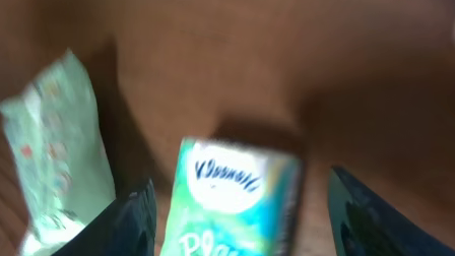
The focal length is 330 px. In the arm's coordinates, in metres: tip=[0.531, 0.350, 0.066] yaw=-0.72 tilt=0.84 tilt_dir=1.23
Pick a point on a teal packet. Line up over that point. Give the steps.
Teal packet: pixel (237, 180)
Where the gripper would land: (272, 200)
Offset right in the picture ≈ -0.014 m
Offset up in the picture ≈ 0.008 m
Picture right, in the arm's axes = (cos(yaw), sin(yaw)) = (cos(-0.72), sin(-0.72)) = (0.752, -0.659)
Picture up, in the arm's axes = (-sin(yaw), cos(yaw)) = (0.659, 0.752)
Move = offset right · picture right + offset up · picture up = -0.014 · (0.752, -0.659) + 0.008 · (0.659, 0.752) = (-0.005, 0.015) m
New position = tip + move = (0.531, 0.350) + (-0.005, 0.015) = (0.526, 0.365) m
Distance to move = √((-0.005)² + 0.015²) = 0.016 m
Lined up to begin with (within 0.02 m)? 0.016 < 0.02, so yes
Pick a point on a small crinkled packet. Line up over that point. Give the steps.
Small crinkled packet: pixel (51, 129)
Where the gripper would land: (272, 200)
Offset right in the picture ≈ -0.119 m
Offset up in the picture ≈ 0.034 m
Picture right, in the arm's axes = (cos(yaw), sin(yaw)) = (cos(-0.72), sin(-0.72)) = (0.752, -0.659)
Picture up, in the arm's axes = (-sin(yaw), cos(yaw)) = (0.659, 0.752)
Move = offset right · picture right + offset up · picture up = -0.119 · (0.752, -0.659) + 0.034 · (0.659, 0.752) = (-0.067, 0.104) m
New position = tip + move = (0.531, 0.350) + (-0.067, 0.104) = (0.464, 0.454) m
Distance to move = √((-0.067)² + 0.104²) = 0.124 m
Lined up to begin with (within 0.02 m)? 0.124 ≥ 0.02, so no
